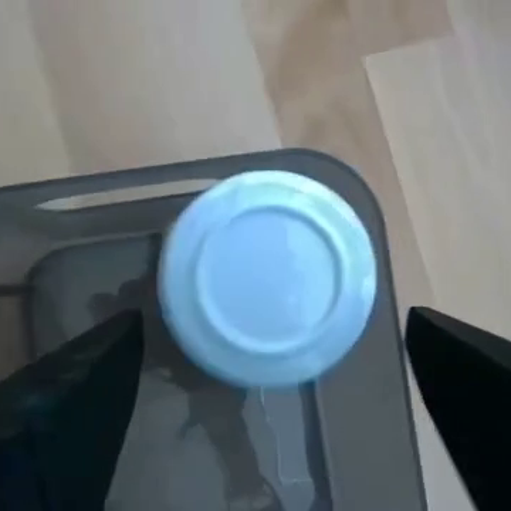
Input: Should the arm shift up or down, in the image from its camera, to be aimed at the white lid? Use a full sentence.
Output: To line up on the white lid, the camera view shows the gripper should go up.
